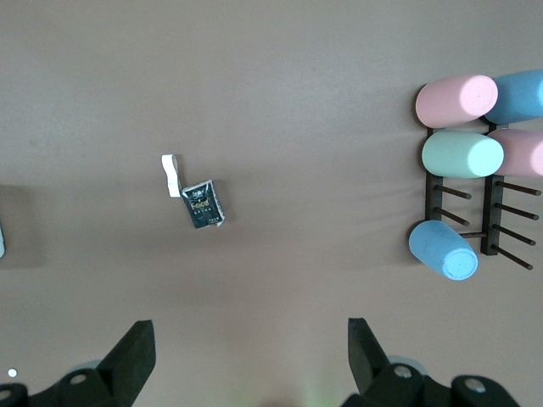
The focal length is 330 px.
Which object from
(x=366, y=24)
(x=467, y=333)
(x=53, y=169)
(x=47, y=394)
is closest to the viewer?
(x=47, y=394)

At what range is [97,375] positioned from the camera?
0.350 feet

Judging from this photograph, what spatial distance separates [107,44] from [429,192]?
594mm

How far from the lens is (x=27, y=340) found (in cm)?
64.7

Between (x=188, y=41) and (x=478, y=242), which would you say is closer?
(x=188, y=41)

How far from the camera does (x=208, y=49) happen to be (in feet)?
1.74

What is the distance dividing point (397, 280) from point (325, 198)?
20.9 cm

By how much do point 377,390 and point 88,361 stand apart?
73.9 centimetres

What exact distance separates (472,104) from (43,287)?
79.0cm

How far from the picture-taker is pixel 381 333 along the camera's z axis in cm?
63.8

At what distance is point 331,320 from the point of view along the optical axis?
24.90 inches

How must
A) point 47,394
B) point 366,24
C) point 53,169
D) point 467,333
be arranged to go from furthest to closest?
point 467,333 → point 53,169 → point 366,24 → point 47,394

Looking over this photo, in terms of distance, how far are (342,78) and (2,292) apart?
74.5 cm

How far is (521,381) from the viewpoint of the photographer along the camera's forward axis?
2.156 feet

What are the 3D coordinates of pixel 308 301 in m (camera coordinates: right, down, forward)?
(0.066, 0.184, 0.625)

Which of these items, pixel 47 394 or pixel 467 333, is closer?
pixel 47 394

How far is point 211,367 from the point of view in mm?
658

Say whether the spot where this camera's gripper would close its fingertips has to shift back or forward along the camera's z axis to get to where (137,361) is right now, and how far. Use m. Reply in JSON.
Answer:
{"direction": "back", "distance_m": 0.034}

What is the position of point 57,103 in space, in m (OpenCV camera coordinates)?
(-0.368, -0.173, 0.552)

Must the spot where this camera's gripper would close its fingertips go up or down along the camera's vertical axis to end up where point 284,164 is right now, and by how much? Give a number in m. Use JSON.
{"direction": "up", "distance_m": 0.130}

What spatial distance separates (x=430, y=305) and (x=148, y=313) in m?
0.54

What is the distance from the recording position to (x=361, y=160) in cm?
56.7

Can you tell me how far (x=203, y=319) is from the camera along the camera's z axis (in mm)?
635

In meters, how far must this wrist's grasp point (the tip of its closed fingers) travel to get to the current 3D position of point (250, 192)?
0.43

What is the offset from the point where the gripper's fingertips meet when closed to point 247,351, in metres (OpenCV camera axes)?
(-0.041, 0.231, 0.485)

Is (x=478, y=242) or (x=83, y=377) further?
(x=478, y=242)

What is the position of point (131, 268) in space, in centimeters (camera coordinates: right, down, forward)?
(-26.6, 12.0, 61.5)
